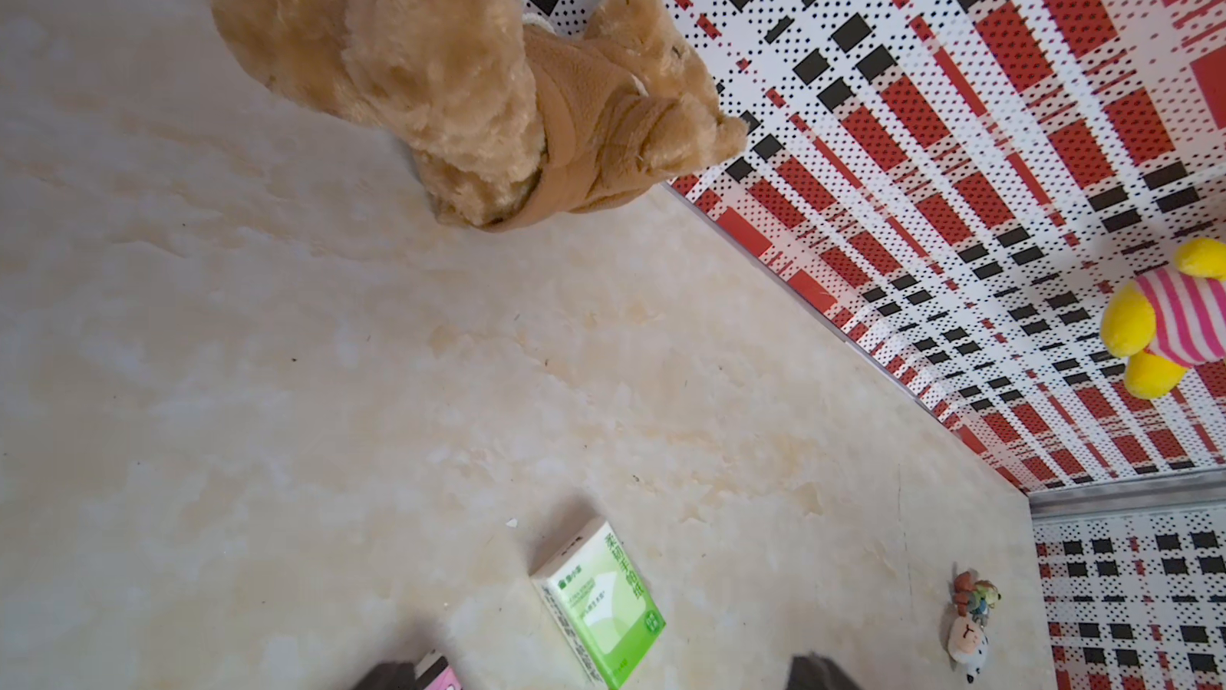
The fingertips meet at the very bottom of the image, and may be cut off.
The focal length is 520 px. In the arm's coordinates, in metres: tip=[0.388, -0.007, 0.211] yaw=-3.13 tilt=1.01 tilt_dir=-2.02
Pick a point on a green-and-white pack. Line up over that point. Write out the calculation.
Green-and-white pack: at (595, 595)
Going straight down, the gripper lands at: (360, 646)
Offset right in the picture ≈ 0.115 m
Offset up in the picture ≈ 0.022 m
Picture right, in the arm's axes = (cos(yaw), sin(yaw)) = (cos(-3.13), sin(-3.13)) = (-1.000, -0.012)
Picture up, in the arm's axes = (-sin(yaw), cos(yaw)) = (0.012, -1.000)
Move = offset right × picture right + offset up × picture up = 0.115 × (-1.000, -0.012) + 0.022 × (0.012, -1.000) = (-0.115, -0.023) m
Goal = tip + move = (0.388, -0.007) + (-0.115, -0.023) = (0.273, -0.030) m
Distance to move = √((-0.115)² + (-0.023)²) = 0.117 m
Lined up before the move (within 0.02 m)? 0.117 ≥ 0.02, so no
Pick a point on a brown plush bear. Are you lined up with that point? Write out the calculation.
Brown plush bear: at (539, 122)
Going straight down, the gripper lands at: (360, 646)
Offset right in the picture ≈ 0.026 m
Offset up in the picture ≈ 0.230 m
Picture right, in the arm's axes = (cos(yaw), sin(yaw)) = (cos(-3.13), sin(-3.13)) = (-1.000, -0.012)
Picture up, in the arm's axes = (-sin(yaw), cos(yaw)) = (0.012, -1.000)
Move = offset right × picture right + offset up × picture up = 0.026 × (-1.000, -0.012) + 0.230 × (0.012, -1.000) = (-0.023, -0.230) m
Goal = tip + move = (0.388, -0.007) + (-0.023, -0.230) = (0.365, -0.237) m
Distance to move = √((-0.023)² + (-0.230)²) = 0.231 m
Lined up (within 0.02 m)? 0.231 ≥ 0.02, so no
